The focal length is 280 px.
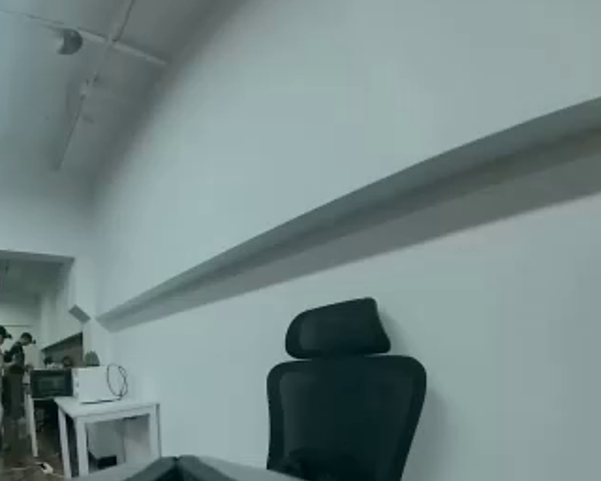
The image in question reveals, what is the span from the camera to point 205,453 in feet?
3.61

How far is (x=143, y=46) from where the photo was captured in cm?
163.6

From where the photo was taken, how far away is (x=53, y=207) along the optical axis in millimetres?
2104

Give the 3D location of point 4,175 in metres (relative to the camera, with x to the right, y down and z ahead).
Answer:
(-2.725, -0.852, 1.808)

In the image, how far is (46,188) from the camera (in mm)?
2111

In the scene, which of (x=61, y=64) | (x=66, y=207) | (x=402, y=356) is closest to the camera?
(x=402, y=356)

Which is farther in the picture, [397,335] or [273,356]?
[273,356]

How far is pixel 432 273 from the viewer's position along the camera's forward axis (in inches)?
32.60

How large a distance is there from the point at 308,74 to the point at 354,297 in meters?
0.79

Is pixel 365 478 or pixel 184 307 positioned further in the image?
pixel 184 307

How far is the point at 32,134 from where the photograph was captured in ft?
6.38

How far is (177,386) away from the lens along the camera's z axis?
1330 mm

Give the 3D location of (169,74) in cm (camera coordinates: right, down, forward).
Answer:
(-81.1, -122.8, 181.2)

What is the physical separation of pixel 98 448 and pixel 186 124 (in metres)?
2.68

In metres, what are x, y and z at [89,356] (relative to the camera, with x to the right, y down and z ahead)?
(-1.452, 0.789, 1.493)

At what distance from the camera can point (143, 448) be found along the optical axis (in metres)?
1.36

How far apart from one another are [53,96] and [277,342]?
2638mm

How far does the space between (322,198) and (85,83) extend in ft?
6.52

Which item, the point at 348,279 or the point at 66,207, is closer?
the point at 348,279

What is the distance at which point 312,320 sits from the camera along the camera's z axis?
942 millimetres

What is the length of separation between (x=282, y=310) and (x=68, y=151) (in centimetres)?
261.3

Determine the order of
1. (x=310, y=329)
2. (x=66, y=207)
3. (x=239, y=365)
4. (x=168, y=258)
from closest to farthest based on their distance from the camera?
(x=310, y=329) → (x=239, y=365) → (x=168, y=258) → (x=66, y=207)

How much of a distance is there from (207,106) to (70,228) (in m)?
1.95
